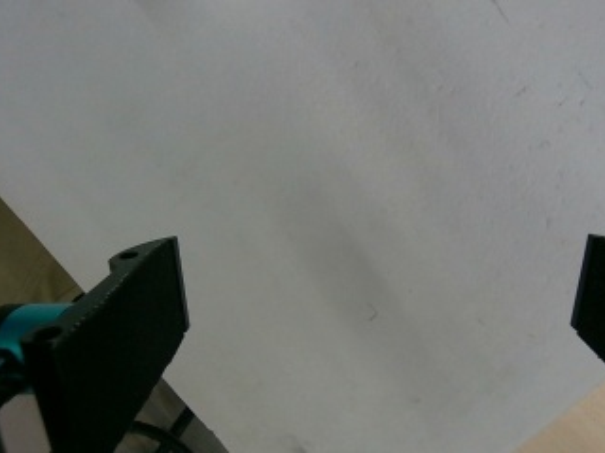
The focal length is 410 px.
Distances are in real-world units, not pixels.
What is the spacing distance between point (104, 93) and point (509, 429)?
25.1 cm

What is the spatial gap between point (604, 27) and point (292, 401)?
0.23 metres

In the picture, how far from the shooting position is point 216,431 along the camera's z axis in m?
0.20

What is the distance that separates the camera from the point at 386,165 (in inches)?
7.47

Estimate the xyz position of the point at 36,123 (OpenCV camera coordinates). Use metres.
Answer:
(-0.120, -0.047, 0.196)

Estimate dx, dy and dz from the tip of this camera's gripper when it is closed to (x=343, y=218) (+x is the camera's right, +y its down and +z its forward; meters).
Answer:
(0.002, -0.010, 0.081)

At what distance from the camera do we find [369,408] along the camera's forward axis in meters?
0.20

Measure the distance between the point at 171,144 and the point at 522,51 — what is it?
0.555ft

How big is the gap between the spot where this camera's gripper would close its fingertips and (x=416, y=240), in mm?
88

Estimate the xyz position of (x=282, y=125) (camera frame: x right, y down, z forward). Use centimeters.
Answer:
(-0.9, -4.7, 19.1)

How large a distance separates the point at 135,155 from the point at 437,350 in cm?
17.0

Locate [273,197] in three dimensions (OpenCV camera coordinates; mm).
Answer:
(-13, -14, 193)

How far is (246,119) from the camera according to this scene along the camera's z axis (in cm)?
19.1

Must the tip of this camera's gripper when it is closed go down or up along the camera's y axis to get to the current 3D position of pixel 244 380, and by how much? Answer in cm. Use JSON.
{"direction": "down", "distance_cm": 6.8}

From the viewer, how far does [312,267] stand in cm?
19.5

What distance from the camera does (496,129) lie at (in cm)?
18.7

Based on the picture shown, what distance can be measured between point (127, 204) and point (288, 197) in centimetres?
7.4

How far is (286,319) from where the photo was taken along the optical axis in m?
0.20

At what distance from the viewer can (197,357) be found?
0.20m

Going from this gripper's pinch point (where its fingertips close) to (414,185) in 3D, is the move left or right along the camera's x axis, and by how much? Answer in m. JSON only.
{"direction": "right", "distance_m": 0.036}

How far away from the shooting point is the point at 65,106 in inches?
7.67

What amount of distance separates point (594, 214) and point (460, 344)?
0.09 metres
